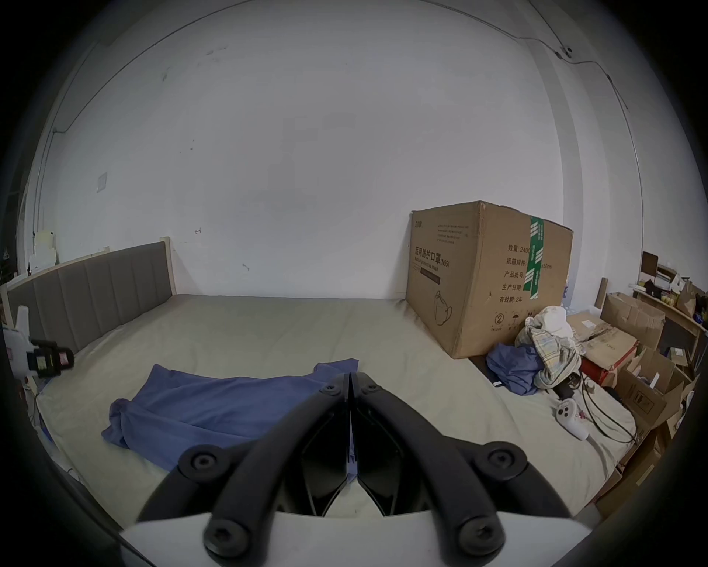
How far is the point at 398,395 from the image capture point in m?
0.467

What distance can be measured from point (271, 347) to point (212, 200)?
95.8 centimetres

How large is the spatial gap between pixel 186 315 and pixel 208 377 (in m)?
0.550

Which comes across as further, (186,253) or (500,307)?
(186,253)

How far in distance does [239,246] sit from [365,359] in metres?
0.948

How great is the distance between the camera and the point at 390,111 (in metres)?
0.917

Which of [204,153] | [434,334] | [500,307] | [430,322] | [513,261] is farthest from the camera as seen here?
[204,153]

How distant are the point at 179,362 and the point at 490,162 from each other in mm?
1827

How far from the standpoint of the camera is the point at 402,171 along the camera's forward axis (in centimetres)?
102.4

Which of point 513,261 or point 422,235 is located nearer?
point 513,261

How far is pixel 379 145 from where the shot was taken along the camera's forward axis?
0.977 metres

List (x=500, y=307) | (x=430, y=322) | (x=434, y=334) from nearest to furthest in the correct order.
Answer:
(x=500, y=307) → (x=434, y=334) → (x=430, y=322)

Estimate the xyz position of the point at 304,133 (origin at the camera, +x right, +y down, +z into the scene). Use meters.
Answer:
(-0.272, -0.824, 0.934)

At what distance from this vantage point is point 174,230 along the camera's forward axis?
3.292ft

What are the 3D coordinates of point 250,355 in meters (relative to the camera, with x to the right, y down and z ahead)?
(-0.329, 0.226, 0.590)

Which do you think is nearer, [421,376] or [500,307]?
[421,376]

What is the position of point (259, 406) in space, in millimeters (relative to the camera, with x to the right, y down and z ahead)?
(-211, 271, 383)

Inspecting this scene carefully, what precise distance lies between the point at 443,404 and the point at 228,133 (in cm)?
159.2

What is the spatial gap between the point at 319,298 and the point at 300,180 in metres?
0.667

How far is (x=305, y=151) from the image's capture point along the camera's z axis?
3.171ft

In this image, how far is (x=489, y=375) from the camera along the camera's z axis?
1.687 feet

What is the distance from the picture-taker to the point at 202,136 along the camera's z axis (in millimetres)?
858

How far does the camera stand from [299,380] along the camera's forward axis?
47.1cm
